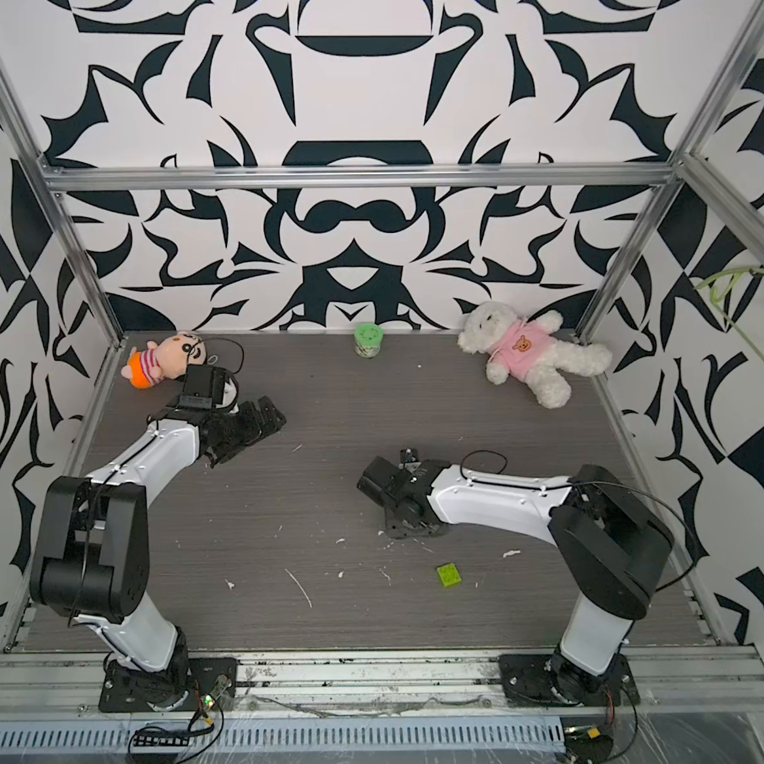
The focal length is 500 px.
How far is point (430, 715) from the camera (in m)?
0.733
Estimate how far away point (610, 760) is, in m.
0.700
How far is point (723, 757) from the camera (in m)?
0.699
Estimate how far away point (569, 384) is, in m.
1.020
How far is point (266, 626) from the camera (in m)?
0.812
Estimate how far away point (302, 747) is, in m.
0.709
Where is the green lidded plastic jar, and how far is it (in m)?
(368, 335), 1.155 m
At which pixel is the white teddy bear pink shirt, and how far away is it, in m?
(525, 350), 1.087 m
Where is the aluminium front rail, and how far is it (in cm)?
(692, 686), 76.7 cm
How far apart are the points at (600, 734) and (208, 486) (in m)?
0.746
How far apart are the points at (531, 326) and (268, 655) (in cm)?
85.7
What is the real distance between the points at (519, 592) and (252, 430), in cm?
52.9
